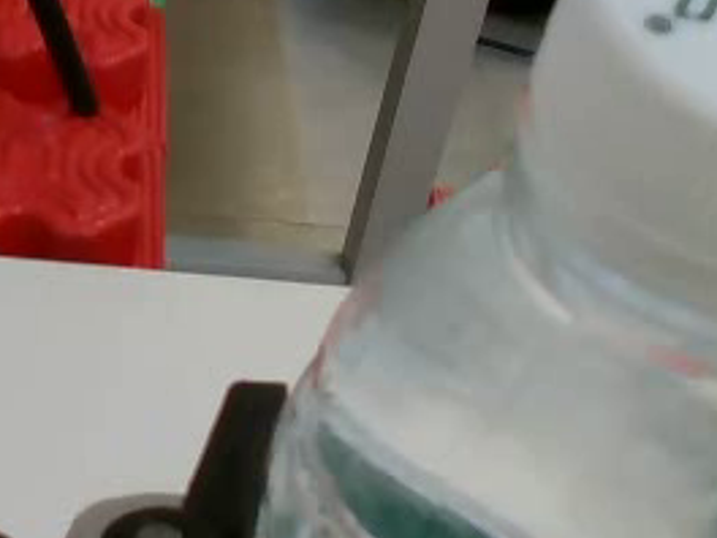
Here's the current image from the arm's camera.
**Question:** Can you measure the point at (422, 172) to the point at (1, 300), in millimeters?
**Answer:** ~726 millimeters

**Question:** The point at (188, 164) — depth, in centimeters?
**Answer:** Estimated at 169.7 centimeters.

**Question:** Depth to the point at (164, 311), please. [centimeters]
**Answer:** Somewhere near 68.5 centimeters.

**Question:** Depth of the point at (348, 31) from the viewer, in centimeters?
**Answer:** Roughly 196.5 centimeters from the viewpoint.

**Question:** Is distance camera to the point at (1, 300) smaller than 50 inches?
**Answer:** Yes

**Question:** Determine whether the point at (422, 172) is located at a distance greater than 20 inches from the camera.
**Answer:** Yes

